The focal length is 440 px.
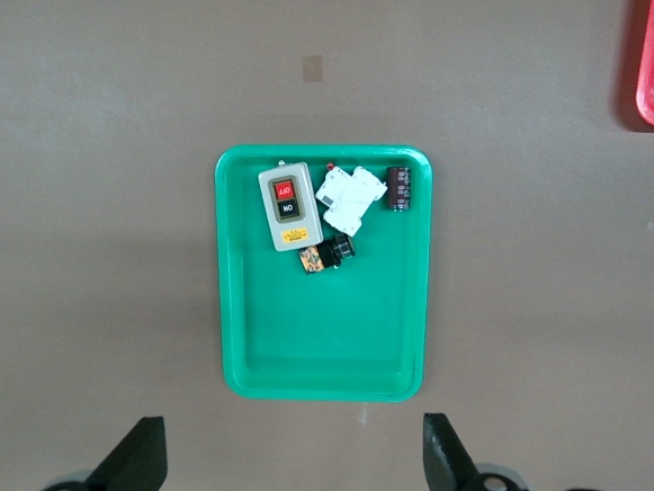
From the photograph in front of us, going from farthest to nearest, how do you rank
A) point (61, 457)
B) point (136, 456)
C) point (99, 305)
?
point (61, 457)
point (99, 305)
point (136, 456)

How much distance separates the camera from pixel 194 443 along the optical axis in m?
0.629

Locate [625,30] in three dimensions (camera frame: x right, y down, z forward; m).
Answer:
(0.346, -0.248, 0.512)

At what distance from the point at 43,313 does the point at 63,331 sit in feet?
0.122

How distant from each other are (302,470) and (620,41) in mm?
693

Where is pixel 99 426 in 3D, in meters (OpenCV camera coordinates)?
(-0.337, 0.268, 0.631)

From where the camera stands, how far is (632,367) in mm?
582

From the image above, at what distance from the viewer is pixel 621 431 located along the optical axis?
599 mm

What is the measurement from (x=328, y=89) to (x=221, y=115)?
137mm

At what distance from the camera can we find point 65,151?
0.562 m

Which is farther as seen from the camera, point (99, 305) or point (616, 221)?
point (99, 305)

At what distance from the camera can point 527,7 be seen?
1.677 ft

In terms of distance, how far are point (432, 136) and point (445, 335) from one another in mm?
260

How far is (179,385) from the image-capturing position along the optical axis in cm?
61.4

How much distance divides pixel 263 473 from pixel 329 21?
0.621 meters

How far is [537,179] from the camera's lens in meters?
0.545

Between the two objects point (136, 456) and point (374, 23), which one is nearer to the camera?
point (136, 456)

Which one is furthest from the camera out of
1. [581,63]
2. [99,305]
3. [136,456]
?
[99,305]

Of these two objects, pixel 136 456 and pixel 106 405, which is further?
pixel 106 405

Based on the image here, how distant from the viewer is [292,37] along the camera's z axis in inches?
20.75

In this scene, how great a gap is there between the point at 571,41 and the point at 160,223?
21.70 inches

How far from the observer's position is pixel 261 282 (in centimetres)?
58.1

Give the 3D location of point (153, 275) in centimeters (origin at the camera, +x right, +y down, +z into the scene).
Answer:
(-23.5, 4.1, 58.7)
